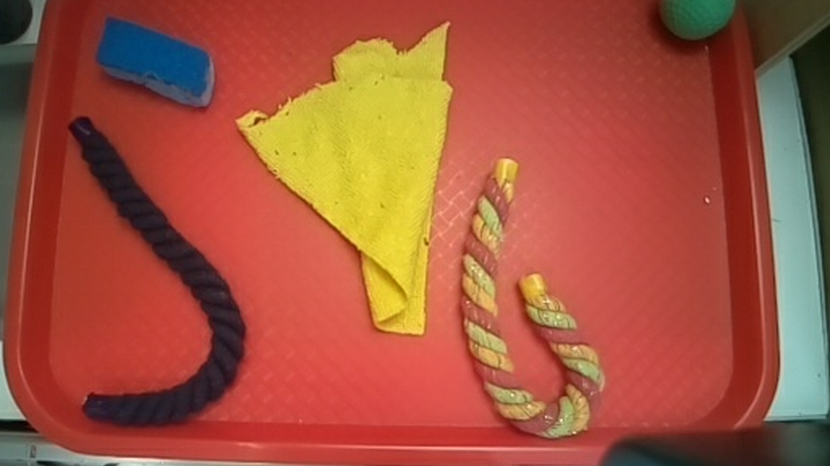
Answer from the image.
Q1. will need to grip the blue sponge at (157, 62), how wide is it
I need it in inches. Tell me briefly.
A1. The width across the blue sponge at (157, 62) works out to 1 inch.

